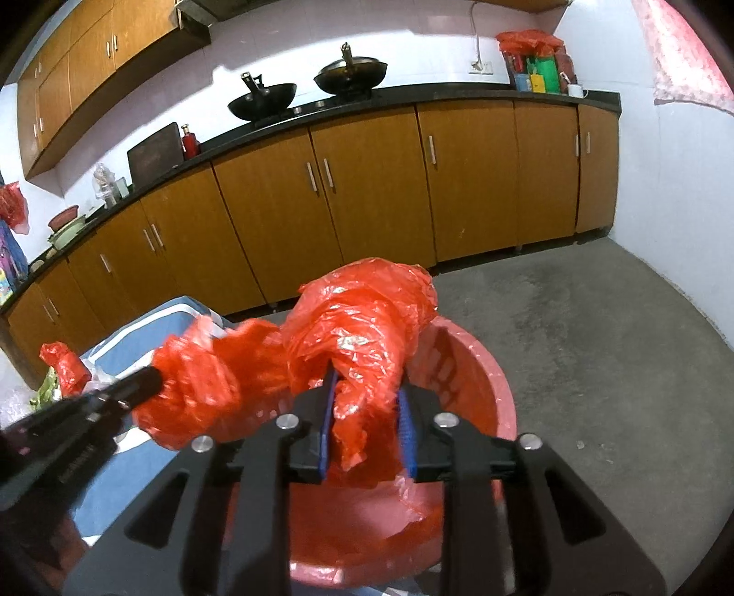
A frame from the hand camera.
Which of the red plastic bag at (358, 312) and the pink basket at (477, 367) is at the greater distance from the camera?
That's the pink basket.
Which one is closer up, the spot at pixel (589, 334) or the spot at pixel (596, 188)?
That's the spot at pixel (589, 334).
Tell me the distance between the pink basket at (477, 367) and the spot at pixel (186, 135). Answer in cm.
165.8 centimetres or so.
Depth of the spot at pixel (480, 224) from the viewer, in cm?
I'd say 107.7 centimetres.
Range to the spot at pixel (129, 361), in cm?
Around 31.2 centimetres.
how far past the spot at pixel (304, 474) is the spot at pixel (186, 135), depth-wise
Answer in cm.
My estimate is 102.9 centimetres.
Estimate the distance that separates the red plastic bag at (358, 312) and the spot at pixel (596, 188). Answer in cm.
About 153.6 centimetres.
